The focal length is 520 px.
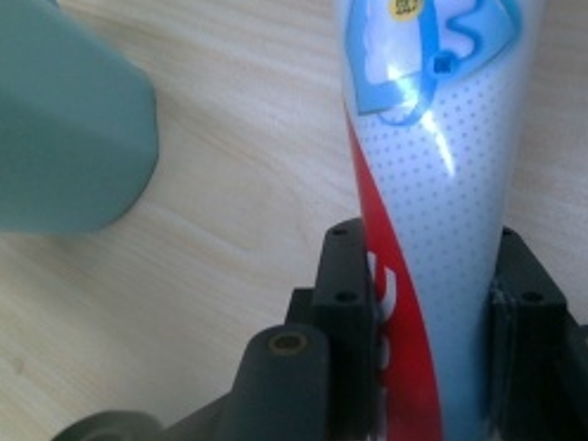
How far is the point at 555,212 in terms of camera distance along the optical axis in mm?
129

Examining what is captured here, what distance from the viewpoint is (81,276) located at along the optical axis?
0.679 ft

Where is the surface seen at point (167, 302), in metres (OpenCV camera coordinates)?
(-0.043, 0.028, 0.186)

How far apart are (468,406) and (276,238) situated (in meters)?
0.097

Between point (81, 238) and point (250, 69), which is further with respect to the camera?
point (81, 238)

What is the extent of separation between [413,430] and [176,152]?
14.0cm

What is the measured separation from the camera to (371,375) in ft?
0.255

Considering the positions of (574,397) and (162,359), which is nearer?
(574,397)

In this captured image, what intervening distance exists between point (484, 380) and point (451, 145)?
39mm

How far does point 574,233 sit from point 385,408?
0.255 ft

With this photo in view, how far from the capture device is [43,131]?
15.7cm

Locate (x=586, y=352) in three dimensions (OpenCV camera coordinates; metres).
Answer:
(0.039, 0.018, 0.064)

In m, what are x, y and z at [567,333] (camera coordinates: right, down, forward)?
(0.040, 0.016, 0.069)

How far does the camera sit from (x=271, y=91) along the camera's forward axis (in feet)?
0.585

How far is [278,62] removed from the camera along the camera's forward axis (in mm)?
179

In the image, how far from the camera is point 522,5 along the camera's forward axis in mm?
71

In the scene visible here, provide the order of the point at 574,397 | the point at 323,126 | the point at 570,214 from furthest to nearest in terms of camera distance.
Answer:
1. the point at 323,126
2. the point at 570,214
3. the point at 574,397

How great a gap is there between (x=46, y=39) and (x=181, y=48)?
52 mm

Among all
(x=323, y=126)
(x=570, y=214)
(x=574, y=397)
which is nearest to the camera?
(x=574, y=397)

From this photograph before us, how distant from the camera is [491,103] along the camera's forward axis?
2.90 inches

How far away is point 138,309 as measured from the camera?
192mm

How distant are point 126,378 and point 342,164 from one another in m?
0.107
